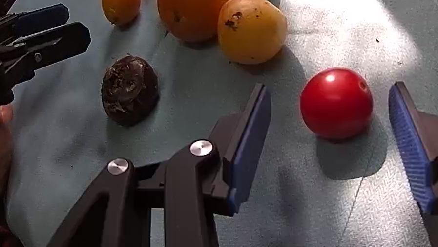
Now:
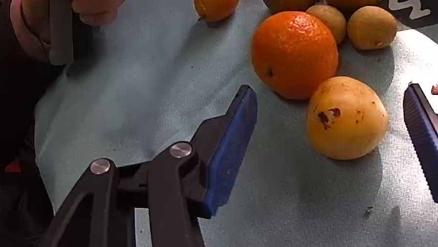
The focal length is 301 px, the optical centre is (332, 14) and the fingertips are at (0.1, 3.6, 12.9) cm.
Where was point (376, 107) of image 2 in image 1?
[270, 5]
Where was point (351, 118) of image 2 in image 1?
[252, 14]
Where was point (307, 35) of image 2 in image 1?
out of view
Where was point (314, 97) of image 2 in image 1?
[219, 19]
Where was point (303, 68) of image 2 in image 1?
[204, 6]
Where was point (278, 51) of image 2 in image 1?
out of view
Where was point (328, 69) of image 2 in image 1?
out of view
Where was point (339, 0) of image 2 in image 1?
out of view
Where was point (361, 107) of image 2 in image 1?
[256, 6]
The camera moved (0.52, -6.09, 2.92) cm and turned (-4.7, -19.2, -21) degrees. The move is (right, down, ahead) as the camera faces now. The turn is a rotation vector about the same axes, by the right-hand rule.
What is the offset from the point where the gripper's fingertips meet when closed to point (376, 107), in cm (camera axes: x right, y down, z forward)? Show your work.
Same point in image 1: (270, 5)
Lens distortion: small
With the camera's turn undone = (270, 5) rotated by (4.7, 19.2, 21) degrees = (382, -23)
Disparity in y = -23 - 107 = -130 px
Pixels from centre = -23 - 14 = -37 px
Depth = (focal length * move down - pixels from centre * move ahead) / disparity = (301 * (-6.09) - (-37) * 2.92) / (-130) = (-1833.09 - (-108.04)) / (-130) = -1725.05 / (-130) = 13.3 cm
Right of the camera ≈ 2.0 cm
Down from the camera ≈ 4.3 cm
Offset = (right, down, depth) - fingertips = (2.0, 4.3, 13.3) - (0.1, 3.6, 12.9) = (1.9, 0.7, 0.4) cm
Would closing now pinch that exact spot? yes
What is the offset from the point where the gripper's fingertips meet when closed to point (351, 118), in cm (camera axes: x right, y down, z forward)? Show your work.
Same point in image 1: (252, 14)
Lens distortion: small
With the camera's turn undone = (252, 14) rotated by (4.7, 19.2, 21) degrees = (362, -20)
Disparity in y = -20 - 118 = -138 px
Pixels from centre = -20 - 14 = -34 px
Depth = (focal length * move down - pixels from centre * move ahead) / disparity = (301 * (-6.09) - (-34) * 2.92) / (-138) = (-1833.09 - (-99.28)) / (-138) = -1733.81 / (-138) = 12.6 cm
Right of the camera ≈ 0.8 cm
Down from the camera ≈ 4.5 cm
Offset = (right, down, depth) - fingertips = (0.8, 4.5, 12.6) - (0.1, 3.6, 12.9) = (0.7, 0.9, -0.3) cm
Would closing now pinch that exact spot? yes
